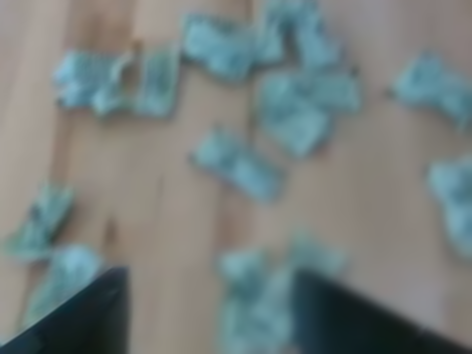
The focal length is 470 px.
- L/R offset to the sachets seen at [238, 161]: 1.1 inches to the right
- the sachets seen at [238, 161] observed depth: 10.6 inches
